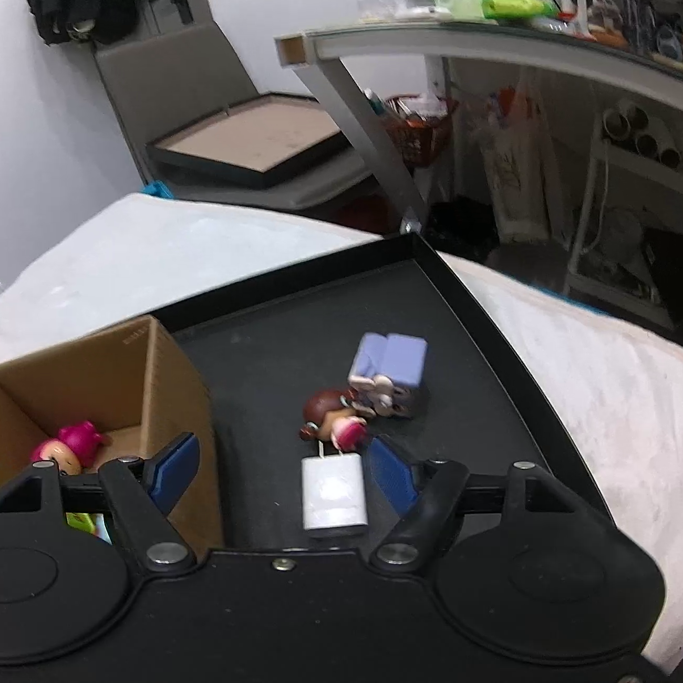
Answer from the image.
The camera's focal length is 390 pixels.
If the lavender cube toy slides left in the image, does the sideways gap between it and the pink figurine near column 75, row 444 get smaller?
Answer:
yes
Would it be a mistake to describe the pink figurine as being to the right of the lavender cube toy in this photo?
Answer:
yes
